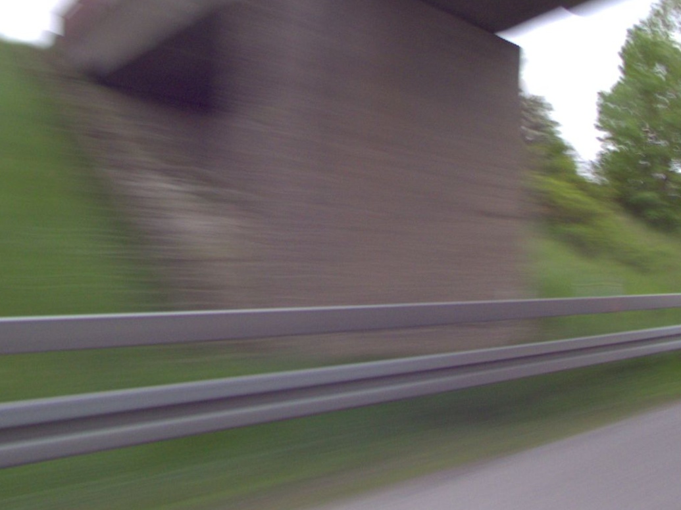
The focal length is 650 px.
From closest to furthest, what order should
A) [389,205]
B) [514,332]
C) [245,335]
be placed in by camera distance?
[245,335] → [389,205] → [514,332]

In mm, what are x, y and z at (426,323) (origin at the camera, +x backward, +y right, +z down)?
(-5655, 737, 567)

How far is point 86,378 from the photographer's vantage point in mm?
6178

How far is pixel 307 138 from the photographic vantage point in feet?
26.8

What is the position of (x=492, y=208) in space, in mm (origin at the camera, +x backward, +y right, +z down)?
(-10650, 2463, -732)

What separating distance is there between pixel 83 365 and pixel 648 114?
2720 cm

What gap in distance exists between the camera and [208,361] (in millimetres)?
6928

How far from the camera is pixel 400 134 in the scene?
924cm

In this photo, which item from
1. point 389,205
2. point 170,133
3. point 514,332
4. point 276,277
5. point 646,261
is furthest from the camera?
point 646,261

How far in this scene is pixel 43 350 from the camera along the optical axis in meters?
3.58

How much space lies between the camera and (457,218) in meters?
10.1

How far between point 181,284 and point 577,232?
13.7 m

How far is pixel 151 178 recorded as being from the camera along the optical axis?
12027mm

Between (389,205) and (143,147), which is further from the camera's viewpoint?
(143,147)

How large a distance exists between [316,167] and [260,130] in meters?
0.88

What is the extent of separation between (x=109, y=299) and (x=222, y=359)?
5.13 ft

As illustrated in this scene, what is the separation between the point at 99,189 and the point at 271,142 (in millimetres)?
4564

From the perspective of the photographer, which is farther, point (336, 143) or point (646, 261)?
point (646, 261)

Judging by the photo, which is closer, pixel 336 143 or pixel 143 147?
pixel 336 143

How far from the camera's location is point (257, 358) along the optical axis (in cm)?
756

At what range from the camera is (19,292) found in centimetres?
681

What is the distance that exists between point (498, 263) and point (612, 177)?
19676mm

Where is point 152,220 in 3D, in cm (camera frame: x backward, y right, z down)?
(-1070, -309, -55)
